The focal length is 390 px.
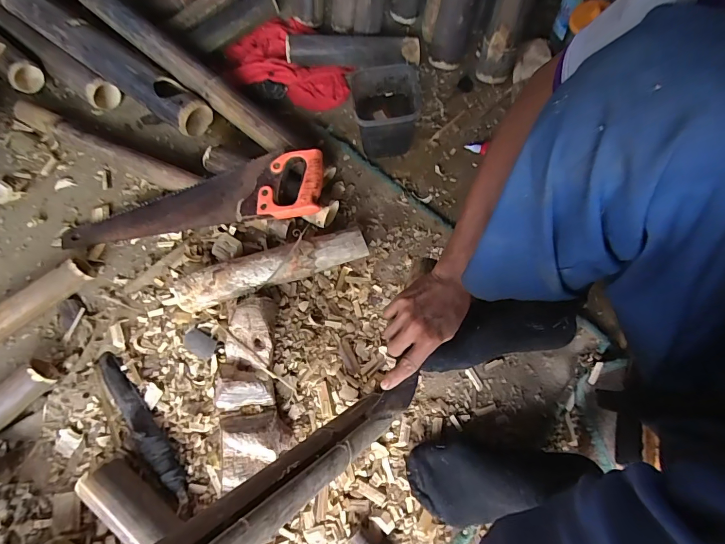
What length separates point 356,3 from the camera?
0.796 meters

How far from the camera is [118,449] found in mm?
584

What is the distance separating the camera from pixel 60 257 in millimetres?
712

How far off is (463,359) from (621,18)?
16.66 inches

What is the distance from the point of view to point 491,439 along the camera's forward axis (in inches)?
22.03

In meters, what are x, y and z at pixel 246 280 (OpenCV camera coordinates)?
(-0.185, 0.014, 0.616)

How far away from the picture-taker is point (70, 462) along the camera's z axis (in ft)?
1.912

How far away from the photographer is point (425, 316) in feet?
1.604

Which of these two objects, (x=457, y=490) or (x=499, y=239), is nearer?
(x=499, y=239)

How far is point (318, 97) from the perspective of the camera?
79.4 centimetres

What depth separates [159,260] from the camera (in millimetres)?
688

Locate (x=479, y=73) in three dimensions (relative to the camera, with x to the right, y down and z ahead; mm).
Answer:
(234, -396, 770)

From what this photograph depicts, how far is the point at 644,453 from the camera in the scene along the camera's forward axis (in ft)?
1.550

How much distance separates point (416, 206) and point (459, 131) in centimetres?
19.0

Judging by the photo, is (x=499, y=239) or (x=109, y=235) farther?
(x=109, y=235)

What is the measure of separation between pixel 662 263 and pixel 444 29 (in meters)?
0.649

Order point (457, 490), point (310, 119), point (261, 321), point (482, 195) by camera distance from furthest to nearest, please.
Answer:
point (310, 119)
point (261, 321)
point (457, 490)
point (482, 195)

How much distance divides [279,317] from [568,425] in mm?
469

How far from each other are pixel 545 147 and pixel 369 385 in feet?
1.470

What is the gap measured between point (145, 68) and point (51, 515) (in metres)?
0.749

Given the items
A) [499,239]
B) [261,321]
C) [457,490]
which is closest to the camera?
[499,239]

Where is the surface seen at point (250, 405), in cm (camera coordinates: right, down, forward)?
(-16.3, 19.5, 56.5)
